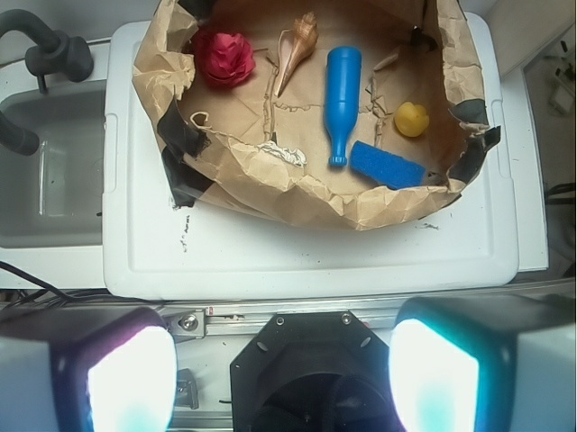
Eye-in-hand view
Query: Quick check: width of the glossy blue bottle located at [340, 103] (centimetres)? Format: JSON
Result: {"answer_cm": 3.3}
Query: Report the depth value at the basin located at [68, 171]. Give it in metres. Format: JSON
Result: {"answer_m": 0.329}
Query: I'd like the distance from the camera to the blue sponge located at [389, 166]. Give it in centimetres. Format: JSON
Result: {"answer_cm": 28.0}
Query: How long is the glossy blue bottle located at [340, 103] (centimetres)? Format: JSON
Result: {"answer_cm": 11.7}
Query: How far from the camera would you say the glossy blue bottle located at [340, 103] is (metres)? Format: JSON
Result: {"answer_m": 0.290}
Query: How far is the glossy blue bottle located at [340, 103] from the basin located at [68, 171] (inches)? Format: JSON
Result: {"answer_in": 12.2}
